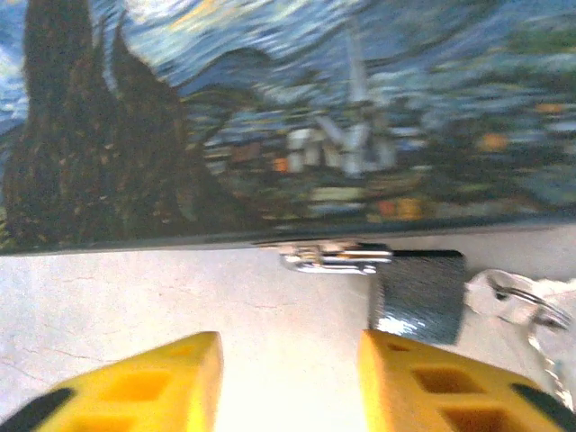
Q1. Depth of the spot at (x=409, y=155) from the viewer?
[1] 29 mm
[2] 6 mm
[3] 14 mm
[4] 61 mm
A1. [4] 61 mm

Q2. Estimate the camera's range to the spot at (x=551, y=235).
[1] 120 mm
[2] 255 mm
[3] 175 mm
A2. [1] 120 mm

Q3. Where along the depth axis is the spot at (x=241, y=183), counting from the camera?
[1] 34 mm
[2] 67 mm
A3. [2] 67 mm

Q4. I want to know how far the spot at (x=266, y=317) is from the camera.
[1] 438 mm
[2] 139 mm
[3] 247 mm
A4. [2] 139 mm

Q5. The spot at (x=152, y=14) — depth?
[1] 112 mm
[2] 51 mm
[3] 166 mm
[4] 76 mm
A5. [4] 76 mm

